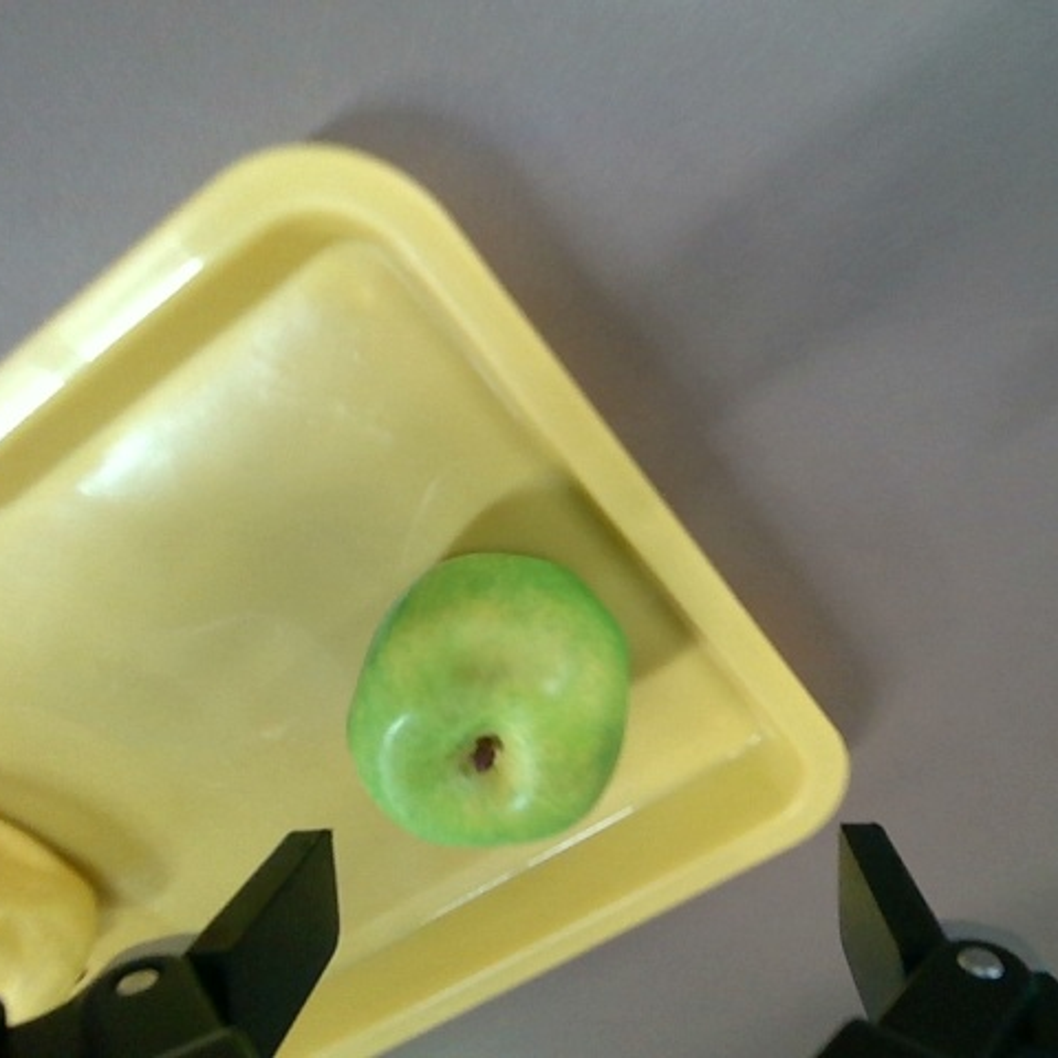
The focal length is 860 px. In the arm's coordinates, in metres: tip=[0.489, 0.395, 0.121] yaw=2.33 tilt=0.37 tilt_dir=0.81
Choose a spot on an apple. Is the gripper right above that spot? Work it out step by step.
Apple: pixel (490, 699)
Spot straight below the gripper: (594, 630)
Offset right in the picture ≈ -0.026 m
Offset up in the picture ≈ -0.007 m
Picture right, in the arm's axes = (cos(yaw), sin(yaw)) = (cos(2.33), sin(2.33)) = (-0.688, 0.725)
Picture up, in the arm's axes = (-sin(yaw), cos(yaw)) = (-0.725, -0.688)
Move = offset right × picture right + offset up × picture up = -0.026 × (-0.688, 0.725) + (-0.007) × (-0.725, -0.688) = (0.023, -0.014) m
Target = tip + move = (0.489, 0.395) + (0.023, -0.014) = (0.512, 0.381) m
Length of the move = √(0.023² + (-0.014)²) = 0.027 m
Lined up (within 0.02 m)? 0.027 ≥ 0.02, so no
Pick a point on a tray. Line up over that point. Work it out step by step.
Tray: pixel (199, 508)
Spot straight below the gripper: (594, 630)
Offset right in the picture ≈ -0.119 m
Offset up in the picture ≈ 0.019 m
Picture right, in the arm's axes = (cos(yaw), sin(yaw)) = (cos(2.33), sin(2.33)) = (-0.688, 0.725)
Picture up, in the arm's axes = (-sin(yaw), cos(yaw)) = (-0.725, -0.688)
Move = offset right × picture right + offset up × picture up = -0.119 × (-0.688, 0.725) + 0.019 × (-0.725, -0.688) = (0.068, -0.099) m
Target = tip + move = (0.489, 0.395) + (0.068, -0.099) = (0.557, 0.296) m
Length of the move = √(0.068² + (-0.099)²) = 0.120 m
Lined up before the move (within 0.02 m)? 0.120 ≥ 0.02, so no
